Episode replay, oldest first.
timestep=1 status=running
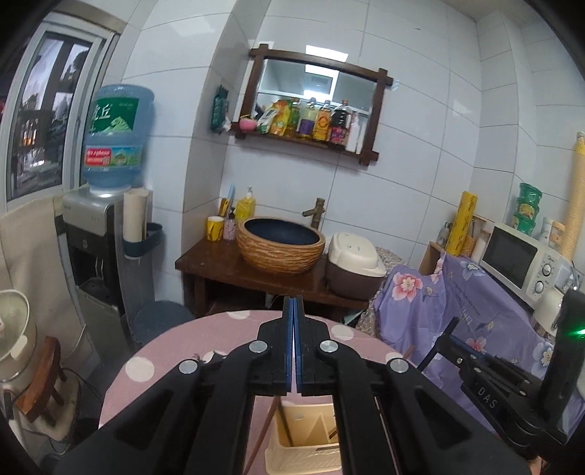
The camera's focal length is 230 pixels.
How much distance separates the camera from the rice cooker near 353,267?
The depth is 76 cm.
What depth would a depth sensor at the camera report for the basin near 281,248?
81 cm or so.
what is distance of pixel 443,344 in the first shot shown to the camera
It's about 16 cm away.
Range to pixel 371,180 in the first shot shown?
It's about 112 cm away.
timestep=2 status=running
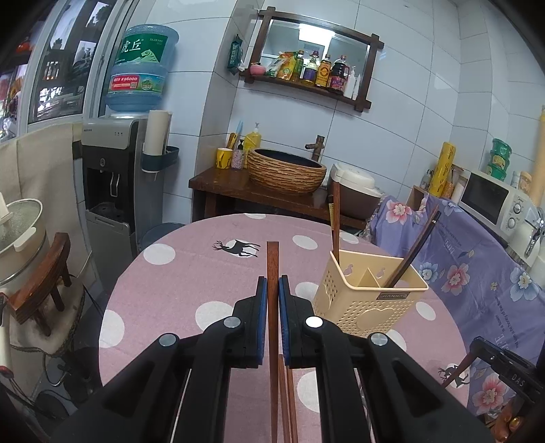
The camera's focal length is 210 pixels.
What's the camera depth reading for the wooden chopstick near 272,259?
Close to 12 cm.
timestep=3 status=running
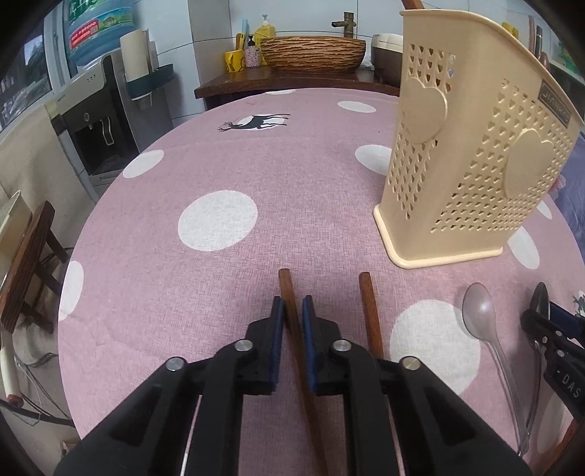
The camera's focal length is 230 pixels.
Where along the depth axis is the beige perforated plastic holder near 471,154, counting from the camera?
7 cm, roughly.
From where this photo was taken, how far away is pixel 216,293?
Pixel 216,293 sits about 14 cm away.
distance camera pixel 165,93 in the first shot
The camera is 63 cm from pixel 165,93 in the first shot.
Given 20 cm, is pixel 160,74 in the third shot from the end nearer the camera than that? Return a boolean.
false
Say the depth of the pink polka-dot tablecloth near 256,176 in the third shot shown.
21 cm.
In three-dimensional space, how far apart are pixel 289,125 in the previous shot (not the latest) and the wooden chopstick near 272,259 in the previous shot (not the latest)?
Best guess: 118 cm.
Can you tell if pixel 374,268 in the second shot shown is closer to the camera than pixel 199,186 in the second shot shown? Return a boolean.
true
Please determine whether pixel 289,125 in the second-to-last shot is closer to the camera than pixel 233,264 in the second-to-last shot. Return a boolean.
false
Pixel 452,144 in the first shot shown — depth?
Roughly 100 cm from the viewpoint.
